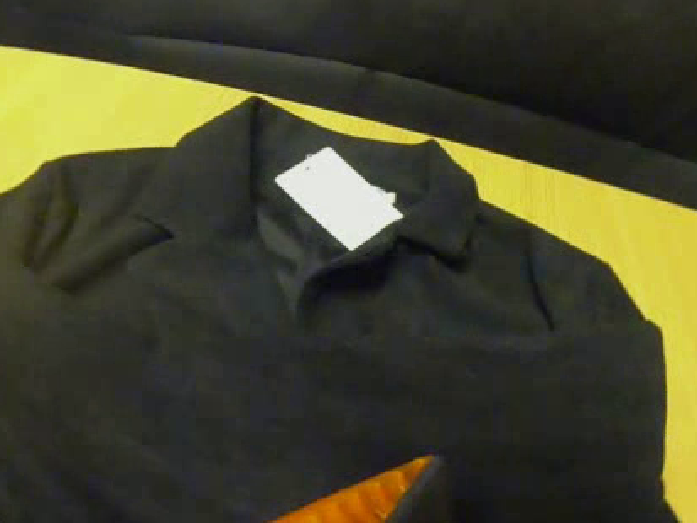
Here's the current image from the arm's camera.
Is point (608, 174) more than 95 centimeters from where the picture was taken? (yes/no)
no
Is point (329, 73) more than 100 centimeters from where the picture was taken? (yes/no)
no
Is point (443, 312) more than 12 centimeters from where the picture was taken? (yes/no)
yes
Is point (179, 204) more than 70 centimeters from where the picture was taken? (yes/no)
no
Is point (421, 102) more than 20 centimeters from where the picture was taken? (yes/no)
yes
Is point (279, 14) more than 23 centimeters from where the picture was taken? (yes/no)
yes
